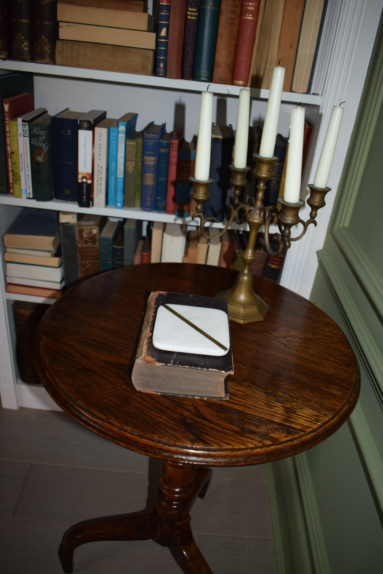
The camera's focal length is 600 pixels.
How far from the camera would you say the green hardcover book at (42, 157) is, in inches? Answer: 48.9 in.
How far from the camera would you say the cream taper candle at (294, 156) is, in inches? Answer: 35.3 in.
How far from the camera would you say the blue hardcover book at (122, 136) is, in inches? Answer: 48.5 in.
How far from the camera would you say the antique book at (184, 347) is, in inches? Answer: 33.5 in.
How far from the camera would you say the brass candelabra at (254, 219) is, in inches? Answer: 39.1 in.
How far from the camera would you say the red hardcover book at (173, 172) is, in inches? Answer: 49.7 in.
